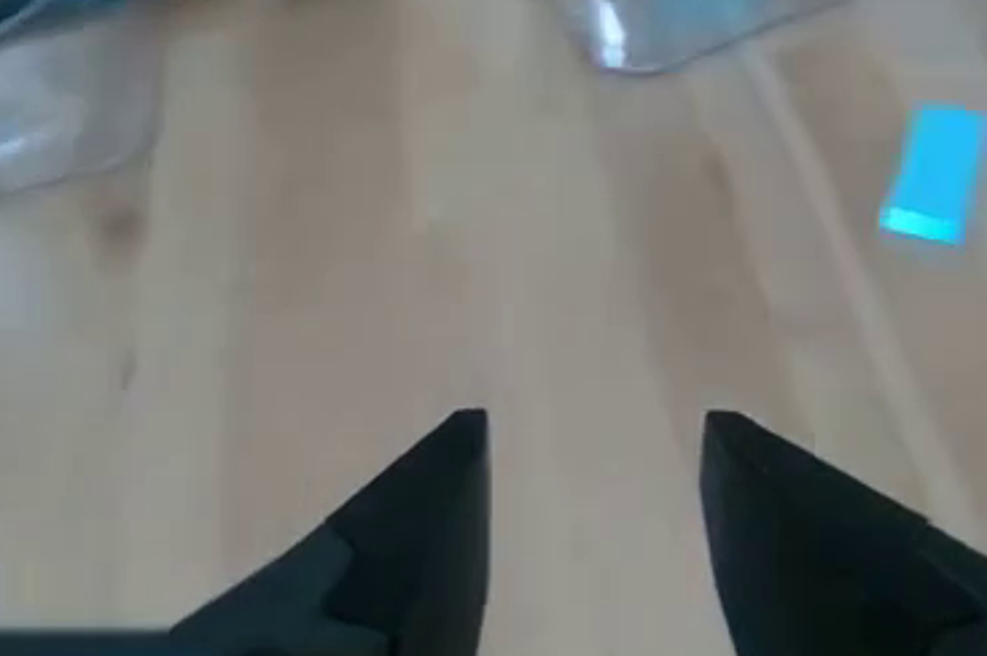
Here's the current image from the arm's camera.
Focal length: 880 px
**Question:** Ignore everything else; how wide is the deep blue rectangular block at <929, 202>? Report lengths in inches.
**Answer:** 1.2in

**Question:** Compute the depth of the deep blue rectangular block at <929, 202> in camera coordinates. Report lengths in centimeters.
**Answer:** Estimated at 36.5cm.

